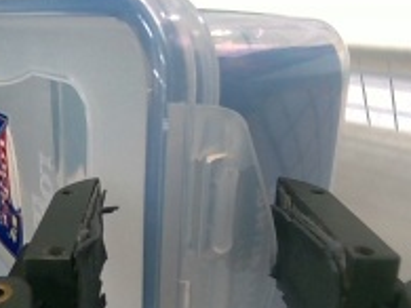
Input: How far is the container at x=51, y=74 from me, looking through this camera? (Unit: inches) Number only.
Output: 5.5
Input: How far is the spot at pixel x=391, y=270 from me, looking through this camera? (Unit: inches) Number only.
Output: 2.9
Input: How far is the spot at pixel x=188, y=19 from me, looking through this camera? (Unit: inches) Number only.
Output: 3.6
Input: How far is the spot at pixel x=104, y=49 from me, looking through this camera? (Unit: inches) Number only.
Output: 4.0
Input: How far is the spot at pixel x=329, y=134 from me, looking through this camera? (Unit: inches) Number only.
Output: 5.6
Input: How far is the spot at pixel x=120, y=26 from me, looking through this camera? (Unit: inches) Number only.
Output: 3.8
